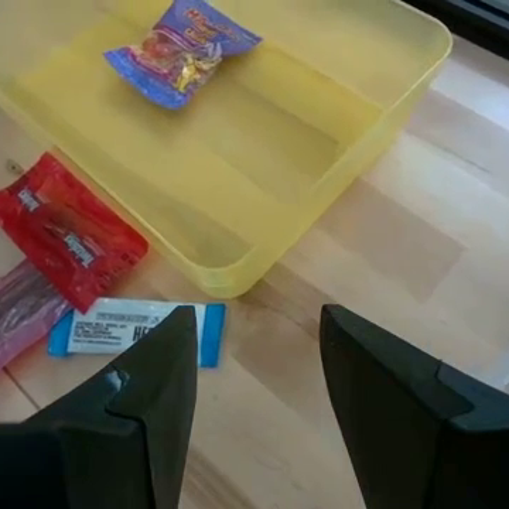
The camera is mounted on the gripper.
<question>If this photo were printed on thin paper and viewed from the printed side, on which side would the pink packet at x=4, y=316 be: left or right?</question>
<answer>left</answer>
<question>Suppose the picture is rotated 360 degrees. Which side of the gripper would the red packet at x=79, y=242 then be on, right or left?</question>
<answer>left</answer>
